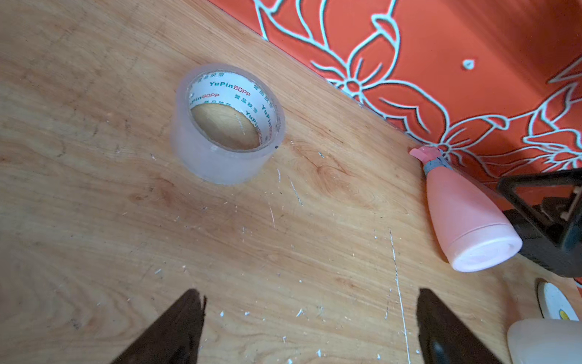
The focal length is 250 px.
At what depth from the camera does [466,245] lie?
28.9cm

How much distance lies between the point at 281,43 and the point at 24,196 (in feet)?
1.056

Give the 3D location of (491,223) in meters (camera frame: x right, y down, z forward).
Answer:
(0.237, 0.045, 0.279)

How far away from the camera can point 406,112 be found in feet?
1.388

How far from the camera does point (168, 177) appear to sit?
213 millimetres

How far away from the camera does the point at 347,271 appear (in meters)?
0.256

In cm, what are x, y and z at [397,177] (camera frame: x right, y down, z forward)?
(16.1, -0.8, 36.1)

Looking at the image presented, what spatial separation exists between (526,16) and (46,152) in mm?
508

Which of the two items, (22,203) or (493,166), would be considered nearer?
(22,203)

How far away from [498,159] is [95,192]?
0.628 m

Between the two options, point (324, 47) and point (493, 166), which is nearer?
point (324, 47)

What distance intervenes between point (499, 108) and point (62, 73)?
22.13 inches

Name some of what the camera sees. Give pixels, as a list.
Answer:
- clear tape roll (227, 124)

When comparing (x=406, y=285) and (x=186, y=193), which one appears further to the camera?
(x=406, y=285)

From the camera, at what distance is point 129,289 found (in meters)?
0.176

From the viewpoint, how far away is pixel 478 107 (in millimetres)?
390

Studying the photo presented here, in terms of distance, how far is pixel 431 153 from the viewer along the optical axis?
399mm

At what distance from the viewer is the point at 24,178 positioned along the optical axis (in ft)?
0.570
